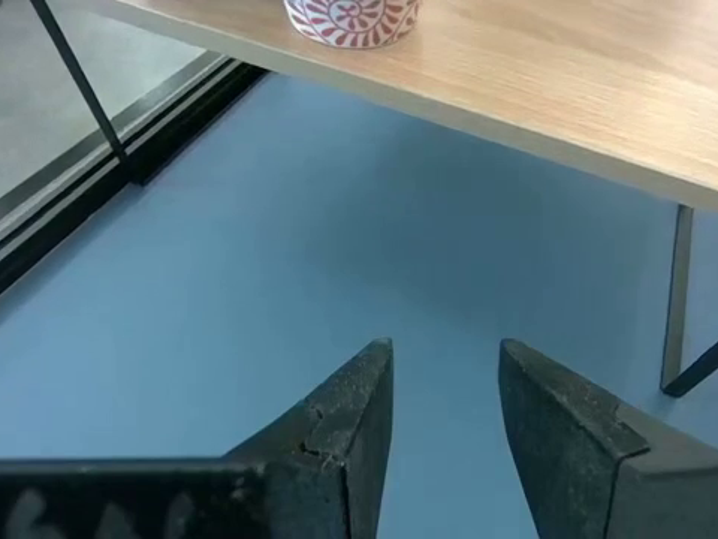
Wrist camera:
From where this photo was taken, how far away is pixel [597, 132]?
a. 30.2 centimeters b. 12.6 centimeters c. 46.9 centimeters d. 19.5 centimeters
d. 19.5 centimeters
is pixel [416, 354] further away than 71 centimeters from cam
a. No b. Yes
a. No
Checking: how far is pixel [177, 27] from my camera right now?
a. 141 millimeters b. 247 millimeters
b. 247 millimeters
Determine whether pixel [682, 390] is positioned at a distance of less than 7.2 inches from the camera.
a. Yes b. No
b. No
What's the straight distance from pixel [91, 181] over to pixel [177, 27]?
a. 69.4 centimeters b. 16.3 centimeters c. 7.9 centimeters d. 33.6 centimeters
b. 16.3 centimeters
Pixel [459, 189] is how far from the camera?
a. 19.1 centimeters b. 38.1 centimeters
b. 38.1 centimeters
